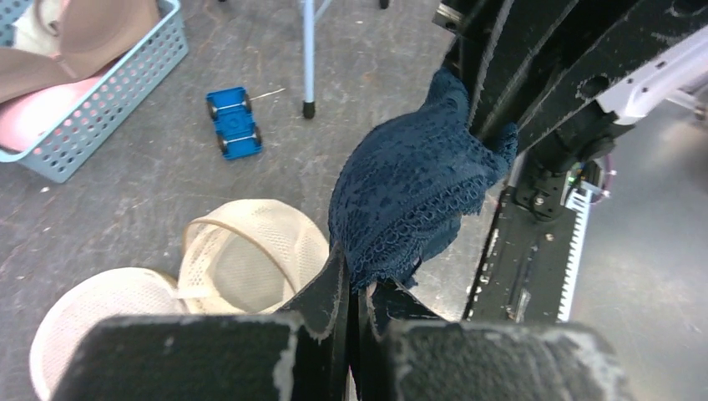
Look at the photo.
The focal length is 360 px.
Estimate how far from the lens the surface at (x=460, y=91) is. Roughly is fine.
approximately 148 millimeters

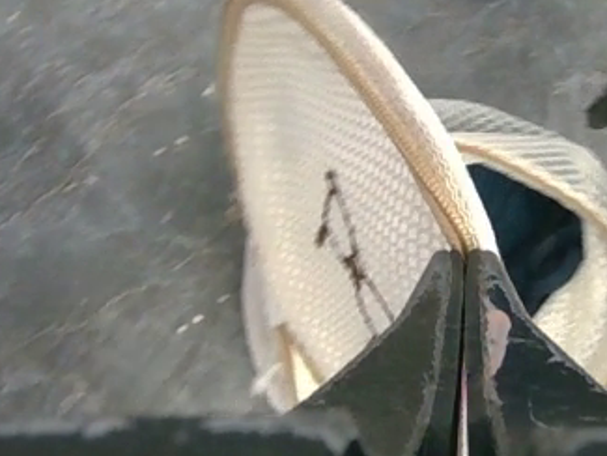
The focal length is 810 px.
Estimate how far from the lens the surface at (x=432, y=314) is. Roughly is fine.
approximately 106 millimeters

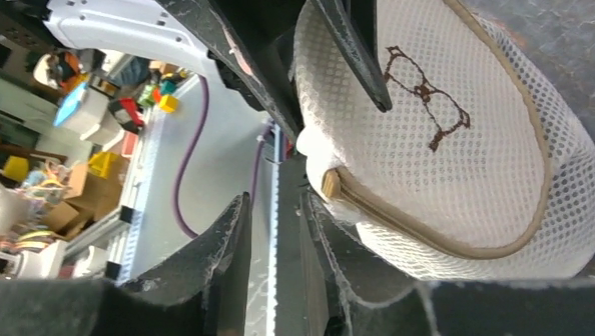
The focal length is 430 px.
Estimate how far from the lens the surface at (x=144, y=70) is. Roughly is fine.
approximately 1236 millimeters

